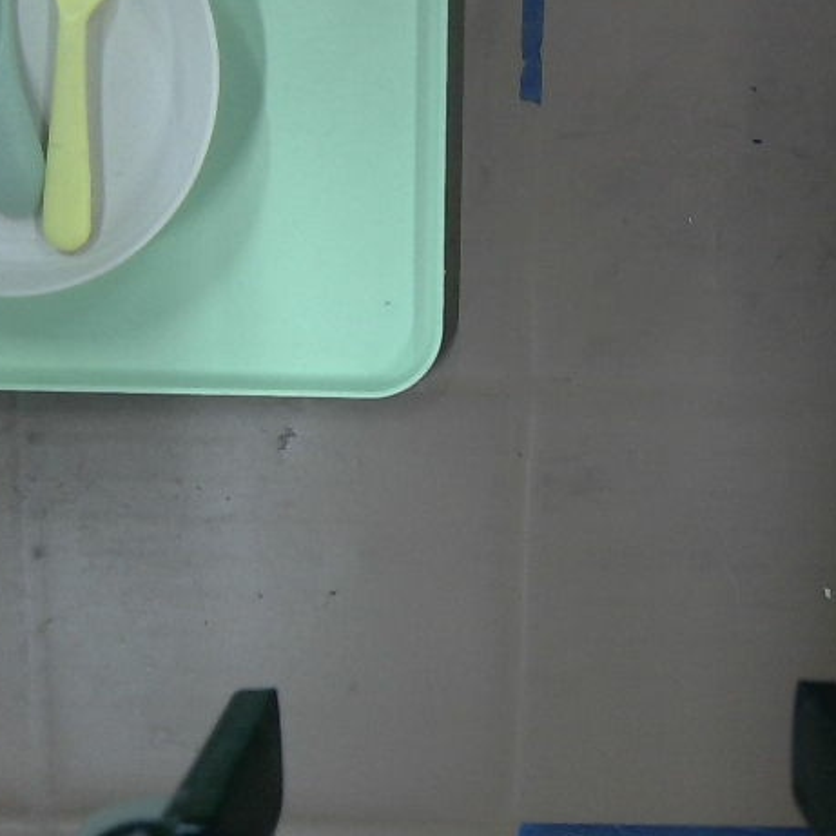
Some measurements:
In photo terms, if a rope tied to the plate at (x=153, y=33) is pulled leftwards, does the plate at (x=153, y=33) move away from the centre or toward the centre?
away from the centre
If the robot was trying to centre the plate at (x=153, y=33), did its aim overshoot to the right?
yes
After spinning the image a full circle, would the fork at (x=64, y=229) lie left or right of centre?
left
